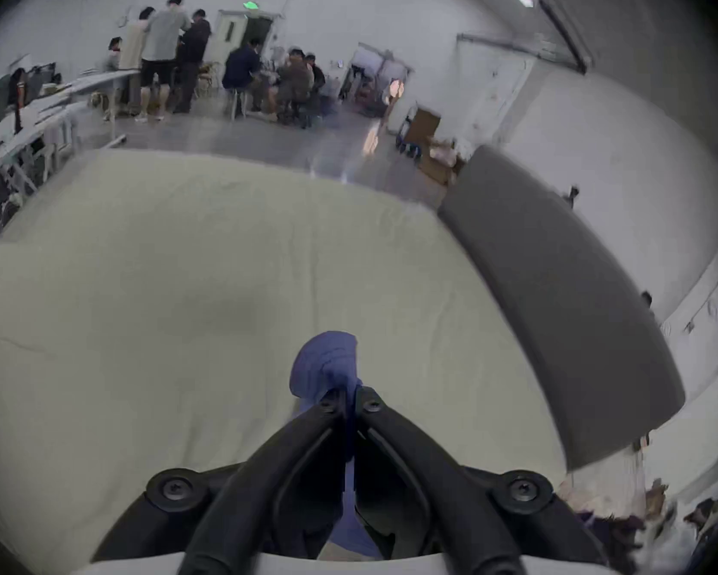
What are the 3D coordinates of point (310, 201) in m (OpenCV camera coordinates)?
(-0.185, -0.331, 0.890)

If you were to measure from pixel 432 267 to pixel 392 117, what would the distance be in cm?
712.5

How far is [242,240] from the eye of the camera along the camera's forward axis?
615 millimetres

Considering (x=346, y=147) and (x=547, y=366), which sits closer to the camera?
(x=547, y=366)

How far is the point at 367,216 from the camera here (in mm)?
994

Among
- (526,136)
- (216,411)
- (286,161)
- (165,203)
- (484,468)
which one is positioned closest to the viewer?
(216,411)

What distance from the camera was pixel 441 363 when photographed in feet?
2.100

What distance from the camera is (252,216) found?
2.274 ft

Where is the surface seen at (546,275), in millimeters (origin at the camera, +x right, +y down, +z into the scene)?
(727, -43, 771)

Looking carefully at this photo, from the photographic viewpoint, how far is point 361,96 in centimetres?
572.2

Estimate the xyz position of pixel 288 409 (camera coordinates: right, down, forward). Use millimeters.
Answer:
(-127, 225, 403)

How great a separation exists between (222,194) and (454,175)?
4.583 m

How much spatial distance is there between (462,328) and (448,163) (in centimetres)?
424.4

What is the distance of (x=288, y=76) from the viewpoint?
2643mm

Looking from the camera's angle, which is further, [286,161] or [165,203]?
[286,161]

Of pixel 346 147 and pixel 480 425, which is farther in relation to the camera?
pixel 346 147

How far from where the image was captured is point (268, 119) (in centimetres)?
309.4

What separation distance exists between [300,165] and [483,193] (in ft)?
6.633

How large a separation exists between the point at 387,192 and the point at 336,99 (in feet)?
13.327

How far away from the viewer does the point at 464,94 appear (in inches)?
221.29

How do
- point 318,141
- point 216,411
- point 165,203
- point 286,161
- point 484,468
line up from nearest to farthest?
point 216,411 < point 484,468 < point 165,203 < point 286,161 < point 318,141

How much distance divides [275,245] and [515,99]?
818.7cm

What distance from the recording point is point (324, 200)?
3.087 ft
